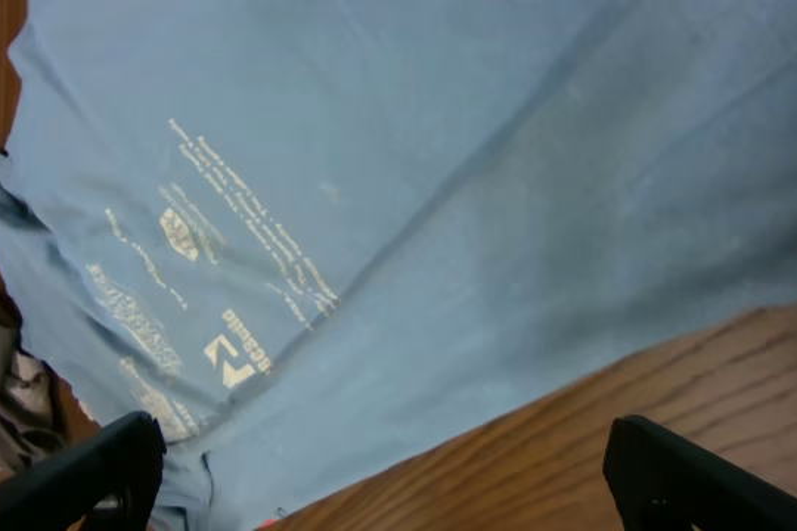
1. how much distance between gripper fingers and the cloth at (344,214)
A) 10.4 centimeters
B) 15.8 centimeters
C) 6.8 centimeters
D) 24.1 centimeters
B) 15.8 centimeters
